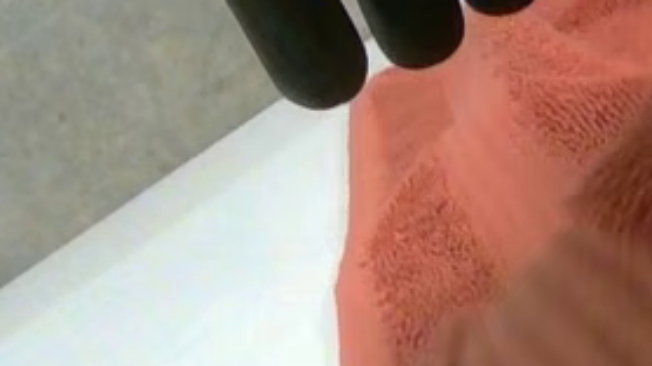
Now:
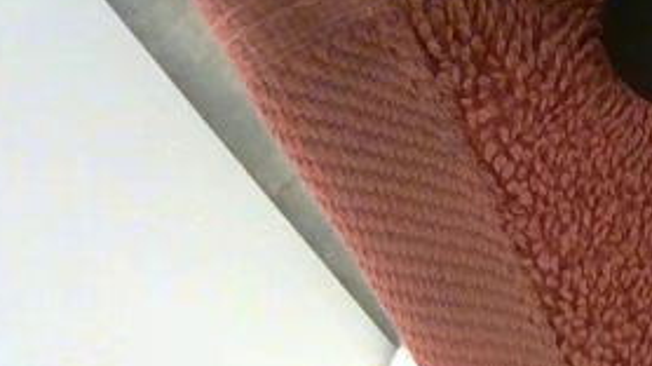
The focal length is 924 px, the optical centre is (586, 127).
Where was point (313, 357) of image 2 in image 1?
out of view
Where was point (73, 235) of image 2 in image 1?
out of view
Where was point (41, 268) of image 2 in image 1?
out of view
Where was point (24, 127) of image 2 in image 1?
out of view
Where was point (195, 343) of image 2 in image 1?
out of view
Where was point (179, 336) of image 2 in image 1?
out of view
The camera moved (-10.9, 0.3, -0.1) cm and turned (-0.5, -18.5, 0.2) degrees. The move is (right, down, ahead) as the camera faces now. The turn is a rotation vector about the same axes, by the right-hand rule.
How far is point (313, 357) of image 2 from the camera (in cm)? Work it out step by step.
Same point in image 1: out of view, so can't triangulate
Depth by eye ≈ 55.7 cm
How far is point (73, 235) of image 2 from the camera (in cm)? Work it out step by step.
Same point in image 1: out of view, so can't triangulate
Depth by eye ≈ 43.9 cm
